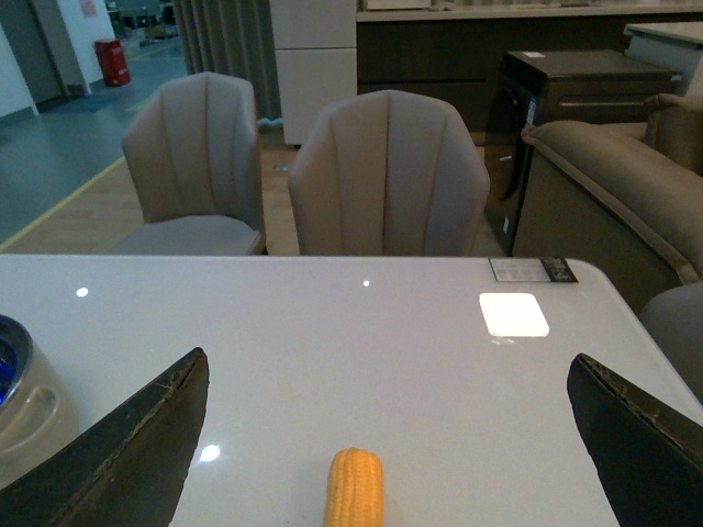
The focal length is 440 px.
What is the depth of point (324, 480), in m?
0.442
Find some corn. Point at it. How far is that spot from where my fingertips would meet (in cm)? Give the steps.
Where the fingertips would meet: pixel (386, 367), depth ≈ 10.0 cm
Corn: pixel (355, 482), depth ≈ 37.7 cm
Forward = object depth - fingertip depth = 37.7 - 10.0 = 27.7 cm
Right of the fingertips ≈ -0.5 cm
Down from the fingertips ≈ 16.3 cm
Total distance = √(forward² + right² + down²) = √(27.7² + (-0.5)² + 16.3²) = 32.1 cm
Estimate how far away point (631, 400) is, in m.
0.081
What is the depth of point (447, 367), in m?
0.592
